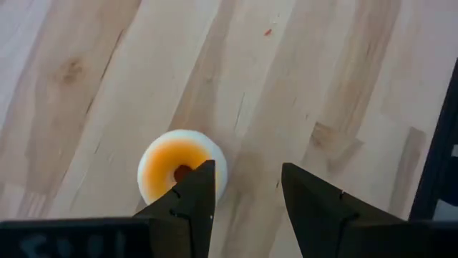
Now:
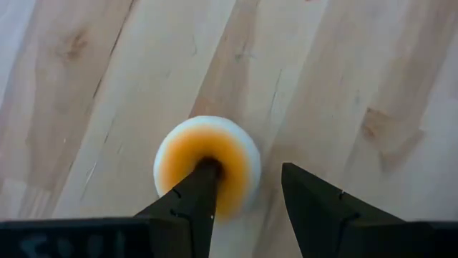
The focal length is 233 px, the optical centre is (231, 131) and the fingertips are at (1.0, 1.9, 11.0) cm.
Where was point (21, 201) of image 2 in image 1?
[19, 204]
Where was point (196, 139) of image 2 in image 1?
[175, 149]
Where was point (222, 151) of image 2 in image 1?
[196, 160]
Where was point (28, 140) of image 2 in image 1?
[28, 151]
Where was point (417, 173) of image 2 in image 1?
[357, 176]
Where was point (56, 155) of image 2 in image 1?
[52, 164]
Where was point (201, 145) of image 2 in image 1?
[179, 155]
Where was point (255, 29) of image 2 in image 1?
[223, 59]
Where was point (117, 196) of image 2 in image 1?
[105, 200]
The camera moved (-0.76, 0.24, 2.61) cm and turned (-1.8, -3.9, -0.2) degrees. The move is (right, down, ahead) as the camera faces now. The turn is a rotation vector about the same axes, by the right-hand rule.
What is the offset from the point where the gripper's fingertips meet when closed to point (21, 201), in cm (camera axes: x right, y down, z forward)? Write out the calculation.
In image 1: (19, 204)
Lens distortion: small
Without the rotation = (19, 204) rotated by (1.8, 3.9, 0.2) degrees = (48, 192)
Parallax in x = 48 − 21 = 27 px
Pixels from centre = 48 − 231 = -183 px
Depth = (focal length × move right − pixels from centre × move ahead) ÷ parallax = (233 × (-0.76) − (-183) × 2.61) ÷ 27 = (-177.08 − (-477.63)) ÷ 27 = 300.55 ÷ 27 = 11.1 cm
Right of the camera ≈ -10.2 cm
Down from the camera ≈ 3.4 cm
Offset = (right, down, depth) − fingertips = (-10.2, 3.4, 11.1) − (1.0, 1.9, 11.0) = (-11.2, 1.5, 0.1) cm
Between the fingers? no
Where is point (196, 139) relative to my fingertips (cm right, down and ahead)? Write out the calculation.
In image 1: (175, 149)
Lens distortion: small
Without the rotation = (175, 149) rotated by (1.8, 3.9, 0.2) degrees = (192, 141)
Parallax in x = 192 − 196 = -4 px, too small to triangulate
Estimated depth ≈ 10.5 cm
Right of the camera = (x − centre x) × depth ÷ focal length = (196 − 231) × 10.5 ÷ 233 = -1.6 cm
Down from the camera = (y − centre y) × depth ÷ focal length = (139 − 131) × 10.5 ÷ 233 = 0.4 cm
Offset = (right, down, depth) − fingertips = (-1.6, 0.4, 10.5) − (1.0, 1.9, 11.0) = (-2.6, -1.5, -0.5) cm
Between the fingers? maybe
